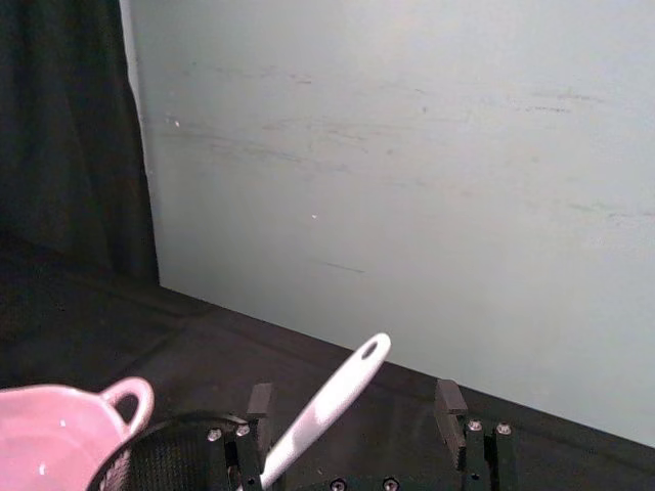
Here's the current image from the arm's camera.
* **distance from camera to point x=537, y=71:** 55.6 centimeters
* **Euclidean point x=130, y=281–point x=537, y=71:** 63.9 centimeters
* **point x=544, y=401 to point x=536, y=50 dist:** 58.2 centimeters
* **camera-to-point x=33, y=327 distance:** 45.6 centimeters
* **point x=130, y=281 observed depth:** 56.0 centimeters
